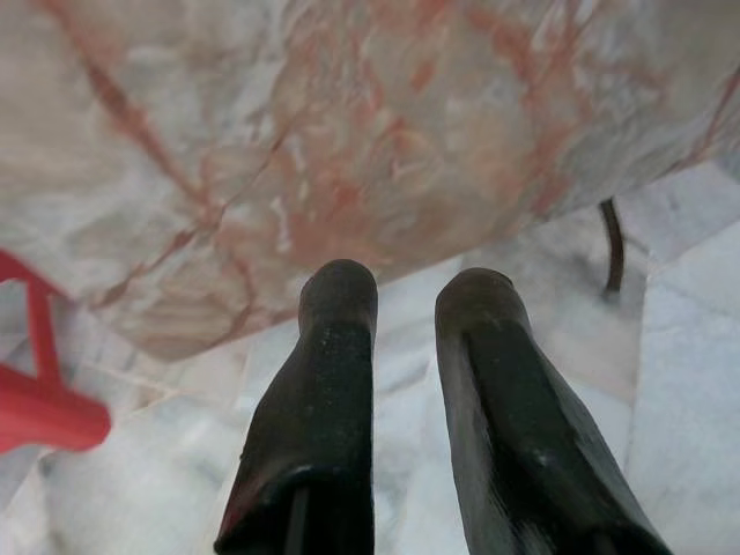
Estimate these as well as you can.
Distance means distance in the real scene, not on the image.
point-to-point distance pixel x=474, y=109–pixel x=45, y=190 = 345 mm.
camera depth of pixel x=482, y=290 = 90 mm.
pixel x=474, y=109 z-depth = 413 mm.
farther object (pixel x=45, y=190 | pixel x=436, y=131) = Pixel x=436, y=131.
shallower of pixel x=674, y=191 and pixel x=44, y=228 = Pixel x=44, y=228.
